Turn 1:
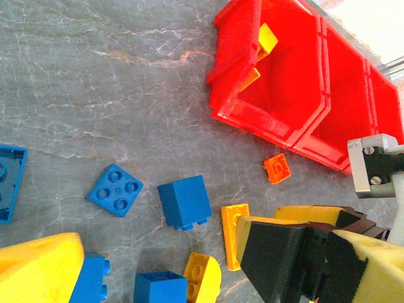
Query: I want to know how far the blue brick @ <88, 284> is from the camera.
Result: 6.3 inches.
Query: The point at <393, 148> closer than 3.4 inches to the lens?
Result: No.
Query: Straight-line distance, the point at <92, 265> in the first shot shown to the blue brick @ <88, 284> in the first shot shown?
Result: 0.5 inches.
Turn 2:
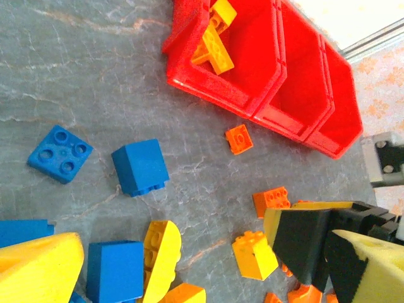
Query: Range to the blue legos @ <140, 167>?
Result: 8.0 inches.
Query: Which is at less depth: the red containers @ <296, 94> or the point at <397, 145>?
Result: The point at <397, 145>.
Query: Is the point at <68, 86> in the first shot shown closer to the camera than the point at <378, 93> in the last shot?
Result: Yes.
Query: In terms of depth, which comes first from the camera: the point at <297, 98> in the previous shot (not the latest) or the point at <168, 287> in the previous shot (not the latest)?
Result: The point at <168, 287> in the previous shot (not the latest).
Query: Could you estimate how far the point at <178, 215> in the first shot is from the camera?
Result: 8.2 inches.
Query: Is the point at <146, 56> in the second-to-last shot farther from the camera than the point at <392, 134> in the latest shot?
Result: Yes.
